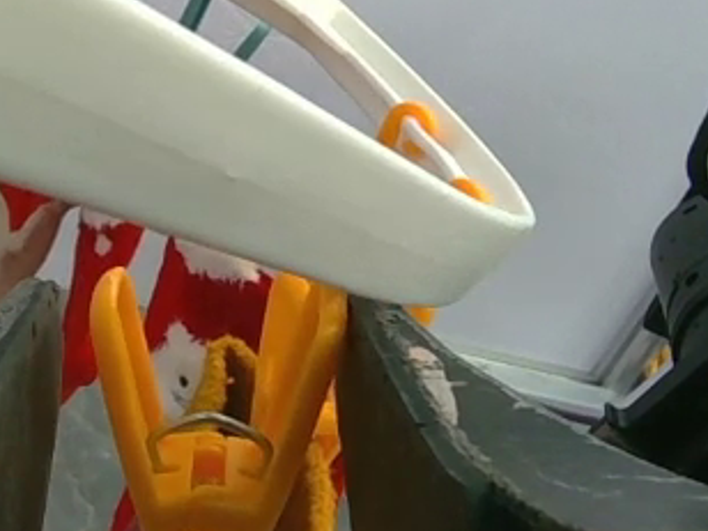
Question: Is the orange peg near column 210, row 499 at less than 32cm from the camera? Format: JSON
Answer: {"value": true}

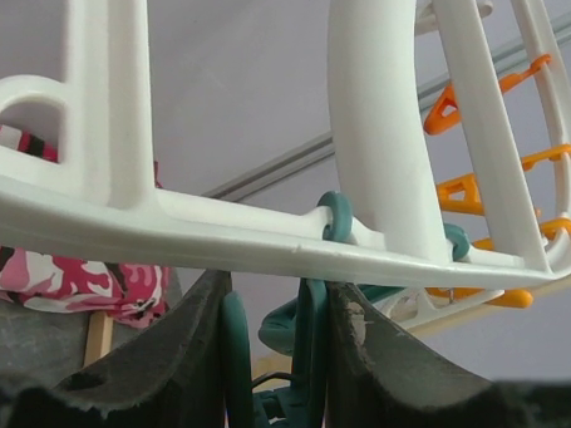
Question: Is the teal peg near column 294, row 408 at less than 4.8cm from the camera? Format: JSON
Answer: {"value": false}

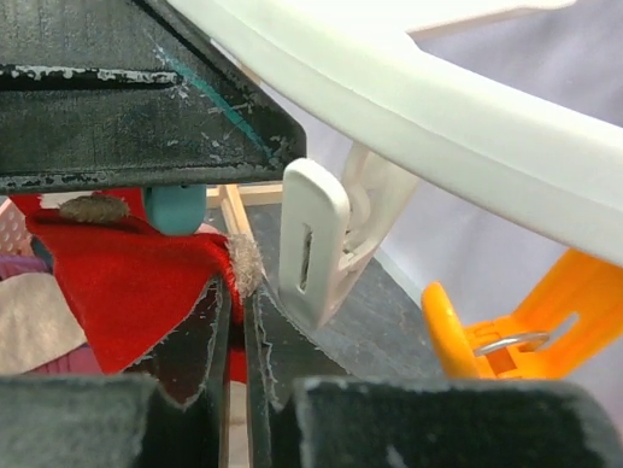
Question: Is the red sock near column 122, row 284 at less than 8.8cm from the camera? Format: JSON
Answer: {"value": false}

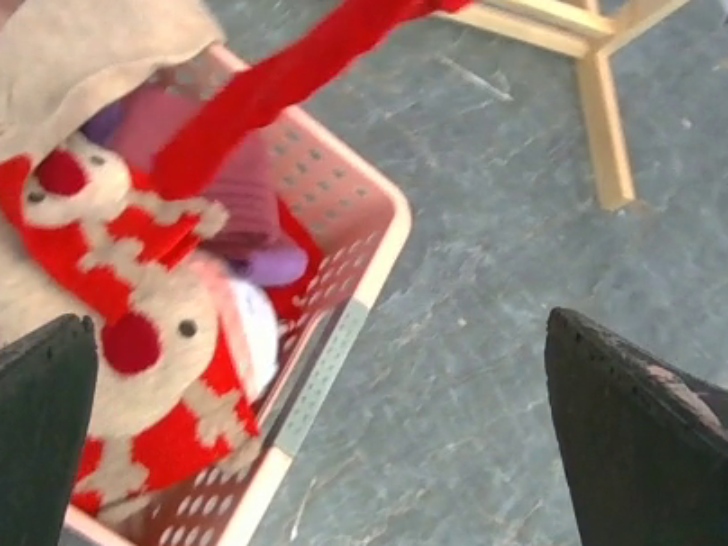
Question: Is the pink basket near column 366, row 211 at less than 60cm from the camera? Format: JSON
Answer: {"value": true}

